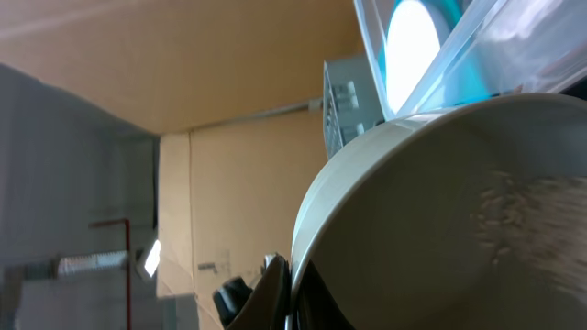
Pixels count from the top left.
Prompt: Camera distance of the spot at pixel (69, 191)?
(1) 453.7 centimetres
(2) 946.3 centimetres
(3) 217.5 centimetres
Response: (3) 217.5 centimetres

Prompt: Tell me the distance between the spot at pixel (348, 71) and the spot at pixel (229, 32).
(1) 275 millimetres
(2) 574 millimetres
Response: (1) 275 millimetres

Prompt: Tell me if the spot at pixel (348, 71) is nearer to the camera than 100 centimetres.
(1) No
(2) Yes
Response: (2) Yes

